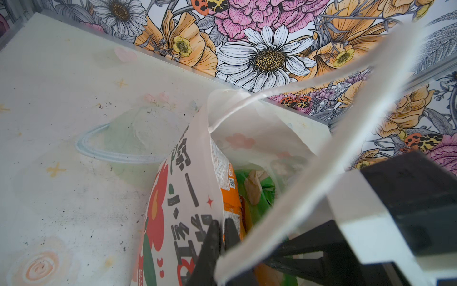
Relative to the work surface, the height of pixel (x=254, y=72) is 6.3cm.
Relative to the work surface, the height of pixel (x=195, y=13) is 13.9cm.
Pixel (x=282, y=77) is 9.2cm above the work surface.
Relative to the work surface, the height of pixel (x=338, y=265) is 26.2cm.
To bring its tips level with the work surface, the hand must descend 27.2cm.
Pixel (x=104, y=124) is 0.0cm above the work surface.
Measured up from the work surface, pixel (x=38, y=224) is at 0.0cm.
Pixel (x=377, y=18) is 35.4cm above the work surface.
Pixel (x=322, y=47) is 23.3cm above the work surface.
